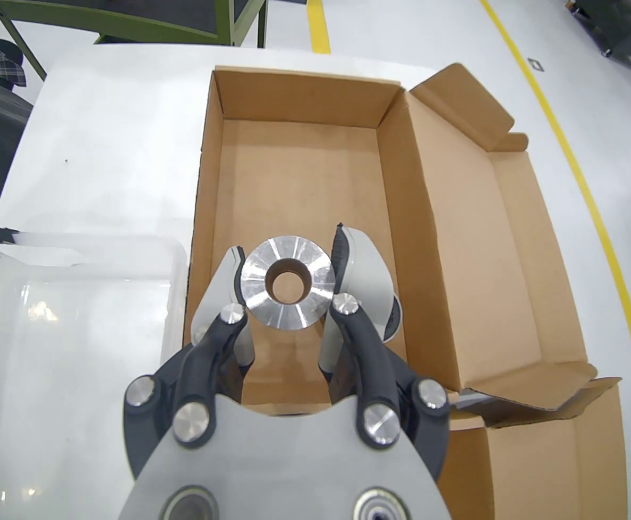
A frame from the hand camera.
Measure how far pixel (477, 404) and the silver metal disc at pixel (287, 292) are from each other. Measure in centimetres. around 18.8 cm
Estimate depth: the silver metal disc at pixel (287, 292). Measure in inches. around 10.5 in
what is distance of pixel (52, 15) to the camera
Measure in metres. around 0.476 m
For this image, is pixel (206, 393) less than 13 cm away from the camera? yes
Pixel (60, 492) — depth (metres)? around 0.190 m
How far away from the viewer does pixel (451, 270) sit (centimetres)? around 23.6 cm
